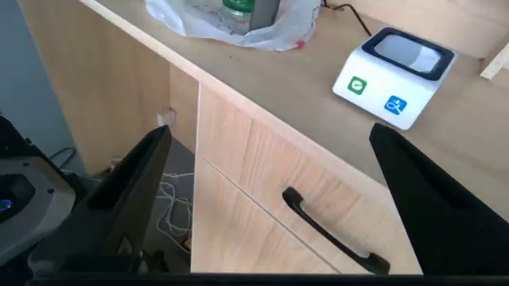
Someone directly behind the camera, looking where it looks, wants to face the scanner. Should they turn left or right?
Right.

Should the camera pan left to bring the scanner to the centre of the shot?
No.

